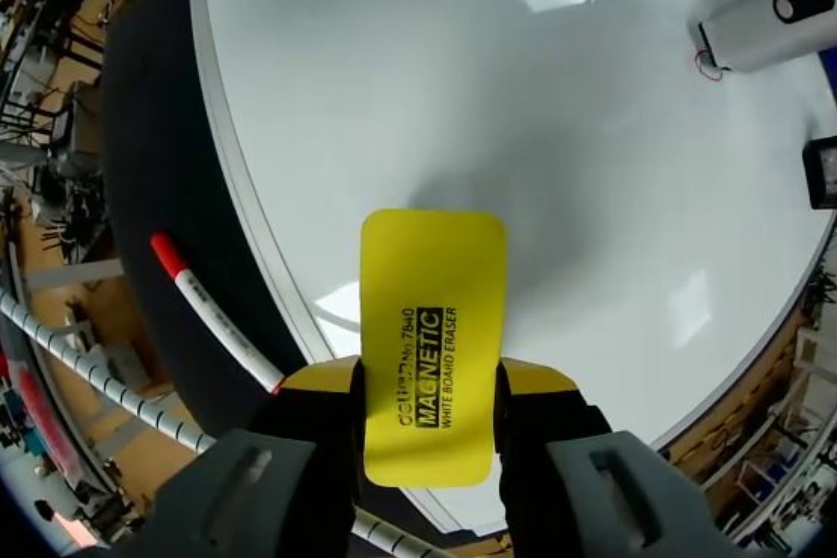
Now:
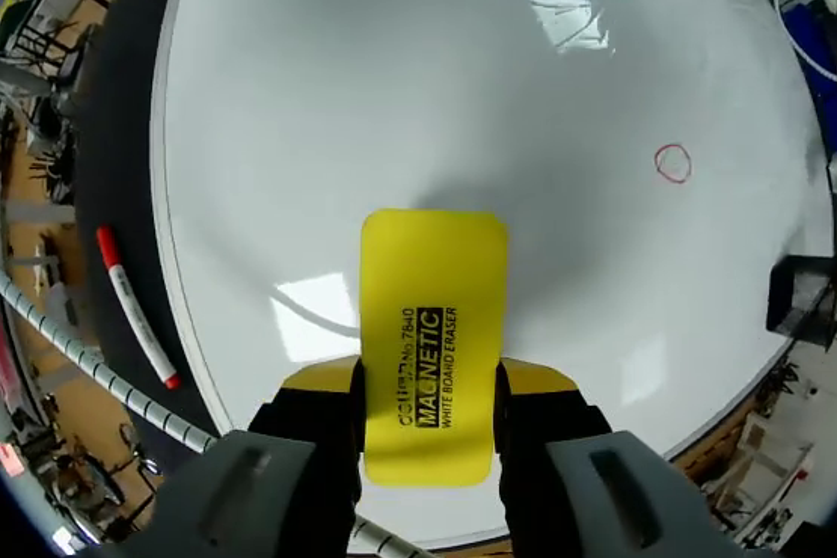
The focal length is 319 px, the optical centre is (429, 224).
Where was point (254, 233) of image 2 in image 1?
[375, 174]
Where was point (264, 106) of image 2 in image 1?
[356, 51]
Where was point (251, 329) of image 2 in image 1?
hidden
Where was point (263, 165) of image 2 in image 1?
[371, 104]
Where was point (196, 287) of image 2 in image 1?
[305, 257]
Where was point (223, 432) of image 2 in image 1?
hidden
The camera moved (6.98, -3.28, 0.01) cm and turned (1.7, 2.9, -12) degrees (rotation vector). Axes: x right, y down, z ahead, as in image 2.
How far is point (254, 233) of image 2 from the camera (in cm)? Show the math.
In image 1: (375, 174)
Lens distortion: too large to triangulate
Depth ≈ 16.3 cm
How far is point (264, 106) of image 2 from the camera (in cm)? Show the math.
In image 1: (356, 51)
Lens distortion: too large to triangulate
Depth ≈ 16.4 cm
